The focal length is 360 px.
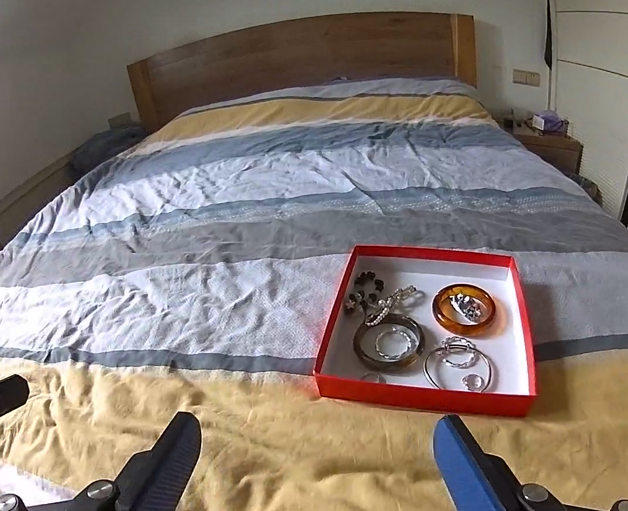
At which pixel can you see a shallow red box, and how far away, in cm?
(418, 391), 27.9 cm

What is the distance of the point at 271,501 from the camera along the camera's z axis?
0.777ft

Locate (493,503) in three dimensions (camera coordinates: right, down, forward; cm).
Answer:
(4.2, 5.5, 6.1)

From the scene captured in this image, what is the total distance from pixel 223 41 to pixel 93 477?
1.958 meters

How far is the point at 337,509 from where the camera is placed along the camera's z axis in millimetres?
222

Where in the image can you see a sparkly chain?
(394, 298)

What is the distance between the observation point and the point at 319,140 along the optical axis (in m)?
1.112

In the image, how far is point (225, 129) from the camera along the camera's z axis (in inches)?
55.92

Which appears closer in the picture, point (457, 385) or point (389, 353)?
point (457, 385)

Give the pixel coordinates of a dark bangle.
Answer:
[388,345]

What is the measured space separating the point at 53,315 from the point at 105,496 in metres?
0.594

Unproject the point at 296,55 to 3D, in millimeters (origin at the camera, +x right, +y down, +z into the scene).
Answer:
(-89, -1040, 1654)

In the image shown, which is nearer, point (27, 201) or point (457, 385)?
point (457, 385)

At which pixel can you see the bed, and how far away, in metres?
(192,298), 0.480 metres

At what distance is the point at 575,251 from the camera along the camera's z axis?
46.0 centimetres

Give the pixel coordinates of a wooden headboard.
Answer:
(303, 60)

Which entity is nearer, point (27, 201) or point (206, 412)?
point (206, 412)

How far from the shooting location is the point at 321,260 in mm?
507

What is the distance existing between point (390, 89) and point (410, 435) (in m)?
1.496

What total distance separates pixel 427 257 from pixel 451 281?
0.140ft

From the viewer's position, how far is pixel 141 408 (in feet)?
1.063

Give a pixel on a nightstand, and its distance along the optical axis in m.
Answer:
(547, 143), 1.429 m

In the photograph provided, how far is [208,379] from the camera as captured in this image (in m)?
0.352
